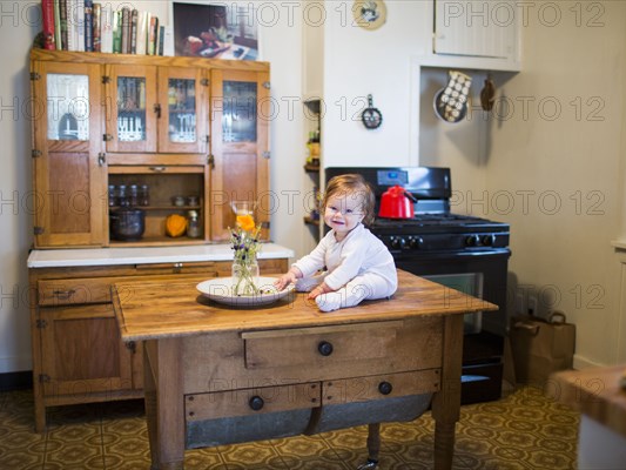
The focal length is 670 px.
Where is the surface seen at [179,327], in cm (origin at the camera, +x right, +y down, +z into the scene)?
(-37, 26, 186)

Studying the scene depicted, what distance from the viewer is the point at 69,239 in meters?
3.51

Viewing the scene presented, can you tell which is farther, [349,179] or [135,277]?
[135,277]

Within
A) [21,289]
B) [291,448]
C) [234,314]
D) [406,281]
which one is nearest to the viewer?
[234,314]

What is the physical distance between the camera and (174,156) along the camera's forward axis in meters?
3.64

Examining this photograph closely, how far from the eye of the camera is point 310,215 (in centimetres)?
418

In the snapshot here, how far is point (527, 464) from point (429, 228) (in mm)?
1241

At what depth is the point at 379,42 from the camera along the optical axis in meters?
3.88

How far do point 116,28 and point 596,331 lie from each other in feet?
10.2

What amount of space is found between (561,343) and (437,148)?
1.49m

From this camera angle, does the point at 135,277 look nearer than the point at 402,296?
No

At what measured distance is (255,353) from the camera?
6.43ft

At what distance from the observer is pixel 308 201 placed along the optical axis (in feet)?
13.8

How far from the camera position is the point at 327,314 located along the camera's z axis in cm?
201

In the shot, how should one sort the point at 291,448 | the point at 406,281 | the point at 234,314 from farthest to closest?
the point at 291,448 > the point at 406,281 > the point at 234,314

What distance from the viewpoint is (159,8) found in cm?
380

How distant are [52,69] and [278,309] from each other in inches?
82.4

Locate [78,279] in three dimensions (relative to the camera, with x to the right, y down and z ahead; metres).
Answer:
(-1.14, 0.21, 3.25)

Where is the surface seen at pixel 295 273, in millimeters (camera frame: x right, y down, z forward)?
(-61, 132, 2302)

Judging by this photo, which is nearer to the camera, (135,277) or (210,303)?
(210,303)

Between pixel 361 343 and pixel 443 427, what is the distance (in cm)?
47

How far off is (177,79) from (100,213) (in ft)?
2.70

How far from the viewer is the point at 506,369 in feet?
12.8
